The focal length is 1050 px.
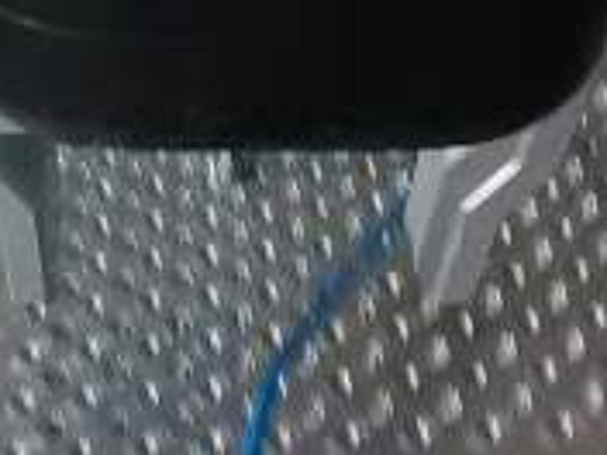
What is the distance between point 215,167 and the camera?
15.84 inches

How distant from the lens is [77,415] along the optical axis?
1.054 feet

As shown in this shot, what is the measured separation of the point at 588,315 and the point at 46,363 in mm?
173

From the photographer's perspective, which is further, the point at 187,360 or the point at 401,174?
the point at 401,174

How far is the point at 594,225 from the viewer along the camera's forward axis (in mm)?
372

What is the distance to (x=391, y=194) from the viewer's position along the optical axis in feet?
1.270

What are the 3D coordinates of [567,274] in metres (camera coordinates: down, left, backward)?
(0.015, -0.085, -0.358)

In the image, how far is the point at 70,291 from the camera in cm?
35.8

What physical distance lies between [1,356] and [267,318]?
0.089 meters

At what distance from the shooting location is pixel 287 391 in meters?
0.326

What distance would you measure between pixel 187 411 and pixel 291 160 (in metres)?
0.118

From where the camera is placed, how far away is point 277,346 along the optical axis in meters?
0.339

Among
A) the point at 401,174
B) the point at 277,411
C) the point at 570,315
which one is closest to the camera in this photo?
the point at 277,411

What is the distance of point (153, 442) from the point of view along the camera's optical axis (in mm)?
315

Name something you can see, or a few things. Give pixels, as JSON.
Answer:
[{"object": "blue cable", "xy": [270, 380]}]

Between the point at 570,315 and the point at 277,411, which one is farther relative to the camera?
the point at 570,315

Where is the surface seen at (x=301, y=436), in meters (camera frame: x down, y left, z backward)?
(0.062, 0.001, -0.315)

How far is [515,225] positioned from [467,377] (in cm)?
6.6
